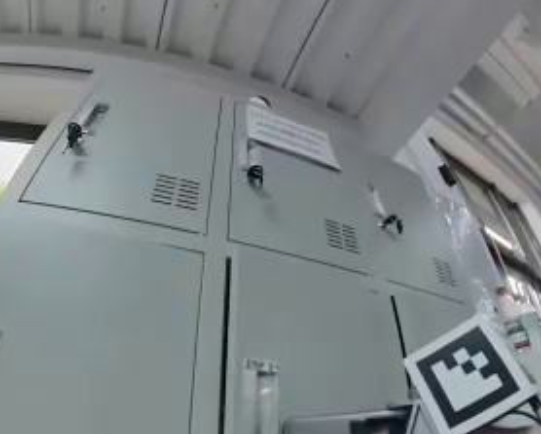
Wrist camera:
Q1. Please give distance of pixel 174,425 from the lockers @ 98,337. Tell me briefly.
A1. Just about 0.121 meters.

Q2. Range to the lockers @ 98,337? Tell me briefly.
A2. About 0.251 meters.

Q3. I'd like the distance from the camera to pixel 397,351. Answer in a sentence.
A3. Its depth is about 0.406 meters.

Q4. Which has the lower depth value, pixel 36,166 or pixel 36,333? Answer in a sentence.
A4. Pixel 36,333 sits closer.

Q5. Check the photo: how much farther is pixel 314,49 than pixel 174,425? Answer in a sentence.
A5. The gap is 1.428 meters.

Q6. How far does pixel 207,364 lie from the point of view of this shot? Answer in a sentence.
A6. That's 0.279 meters.

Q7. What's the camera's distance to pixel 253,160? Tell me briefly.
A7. 0.564 meters.

